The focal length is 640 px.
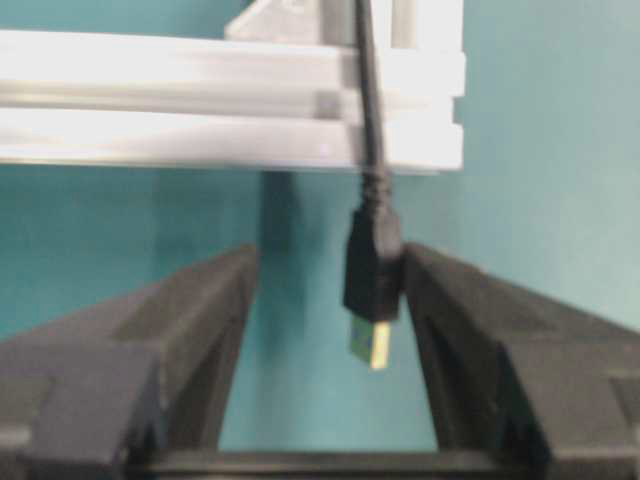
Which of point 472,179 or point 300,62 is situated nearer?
point 300,62

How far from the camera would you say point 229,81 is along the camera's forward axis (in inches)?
6.20

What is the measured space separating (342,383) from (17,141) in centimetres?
11.1

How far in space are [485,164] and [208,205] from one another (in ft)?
0.27

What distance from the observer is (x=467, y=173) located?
19.0 cm

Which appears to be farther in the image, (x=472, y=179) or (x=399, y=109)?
(x=472, y=179)

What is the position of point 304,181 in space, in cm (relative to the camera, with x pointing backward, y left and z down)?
(-18.4, 0.1, -1.6)

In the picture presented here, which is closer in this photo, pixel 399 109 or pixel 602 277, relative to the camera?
pixel 399 109

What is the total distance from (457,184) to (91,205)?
0.11m

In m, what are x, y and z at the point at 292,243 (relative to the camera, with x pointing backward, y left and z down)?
(-0.185, 0.005, 0.002)

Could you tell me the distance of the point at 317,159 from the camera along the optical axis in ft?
0.53

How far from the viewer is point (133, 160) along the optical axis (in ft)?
0.51

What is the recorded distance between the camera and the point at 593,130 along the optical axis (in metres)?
0.19

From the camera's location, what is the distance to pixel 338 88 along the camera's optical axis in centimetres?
16.1

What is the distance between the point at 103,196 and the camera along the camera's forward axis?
178 millimetres

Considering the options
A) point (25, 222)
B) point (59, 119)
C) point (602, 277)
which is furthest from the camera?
point (602, 277)

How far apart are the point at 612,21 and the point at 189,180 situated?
0.14m

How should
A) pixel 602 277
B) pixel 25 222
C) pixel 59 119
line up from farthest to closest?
pixel 602 277 → pixel 25 222 → pixel 59 119

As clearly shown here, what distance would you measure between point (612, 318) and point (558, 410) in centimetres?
14.7

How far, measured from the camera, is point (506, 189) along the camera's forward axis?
0.19 m

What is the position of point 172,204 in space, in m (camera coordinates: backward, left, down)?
(-0.181, 0.039, -0.009)

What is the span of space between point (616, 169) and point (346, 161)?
9.2 cm

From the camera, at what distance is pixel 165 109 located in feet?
0.52
